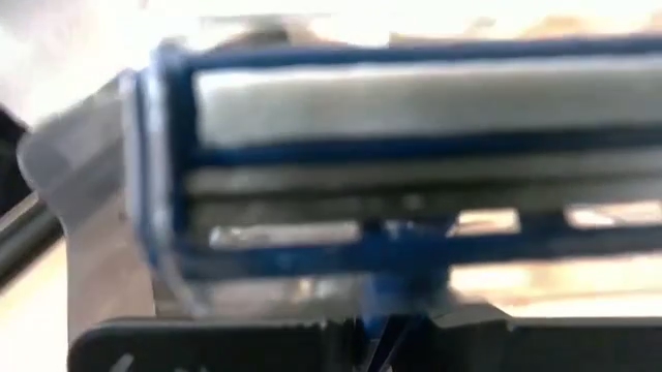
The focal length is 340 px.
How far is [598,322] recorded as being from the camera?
0.114 feet

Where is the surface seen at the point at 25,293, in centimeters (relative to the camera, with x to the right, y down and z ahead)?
(-18.0, 6.1, 19.4)

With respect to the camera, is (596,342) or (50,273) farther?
(50,273)

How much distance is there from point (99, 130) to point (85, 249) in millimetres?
56

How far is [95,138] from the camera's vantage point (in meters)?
0.154

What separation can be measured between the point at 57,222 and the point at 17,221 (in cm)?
2.0

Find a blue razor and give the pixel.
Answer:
(414, 186)

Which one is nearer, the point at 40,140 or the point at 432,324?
the point at 432,324

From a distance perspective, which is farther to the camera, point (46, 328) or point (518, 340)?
point (46, 328)

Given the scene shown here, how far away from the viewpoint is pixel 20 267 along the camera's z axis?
0.639 ft

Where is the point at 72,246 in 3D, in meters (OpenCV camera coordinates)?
(-0.117, 0.026, 0.148)

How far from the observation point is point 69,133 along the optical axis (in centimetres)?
14.5

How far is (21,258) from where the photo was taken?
193 millimetres

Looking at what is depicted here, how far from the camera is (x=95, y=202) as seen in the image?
0.167m

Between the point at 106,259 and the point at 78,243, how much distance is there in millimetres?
19

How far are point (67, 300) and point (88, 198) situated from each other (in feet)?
0.164

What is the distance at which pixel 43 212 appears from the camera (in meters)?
0.198

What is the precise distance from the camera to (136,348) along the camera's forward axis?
0.036 meters
